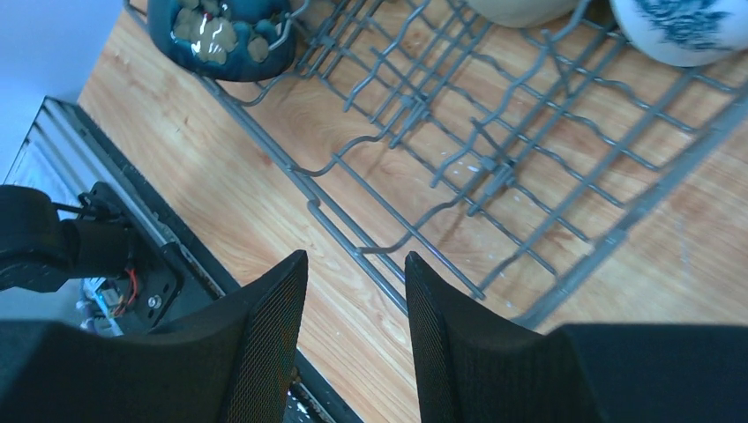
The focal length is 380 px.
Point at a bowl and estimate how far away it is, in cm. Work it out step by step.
Location: (250, 22)
Opposite edges: (152, 40), (295, 40)
Apparent size = 295 - 152 = 143 px
True size ~ 10.9 cm
Distance = focal length * true size / apparent size = 380 * 10.9 / 143 = 29.0 cm
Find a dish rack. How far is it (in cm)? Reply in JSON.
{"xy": [512, 140], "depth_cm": 27.2}
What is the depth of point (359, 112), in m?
0.331
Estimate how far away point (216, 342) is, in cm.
6.3
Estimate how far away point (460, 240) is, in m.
0.282
